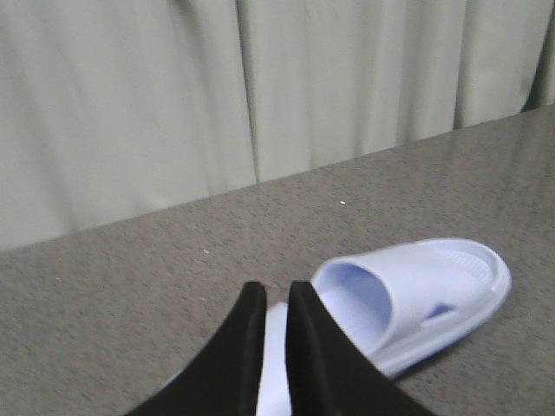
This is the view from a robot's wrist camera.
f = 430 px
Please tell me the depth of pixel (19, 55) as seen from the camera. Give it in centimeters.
Estimated at 43.7 cm.

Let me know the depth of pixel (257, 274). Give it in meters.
Roughly 0.461 m.

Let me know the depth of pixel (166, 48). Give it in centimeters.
About 49.1 cm from the camera.

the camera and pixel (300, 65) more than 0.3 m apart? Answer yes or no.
Yes.

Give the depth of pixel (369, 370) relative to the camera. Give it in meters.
The camera is 0.075 m from pixel (369, 370).

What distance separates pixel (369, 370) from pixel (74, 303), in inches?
I get 16.9 in.

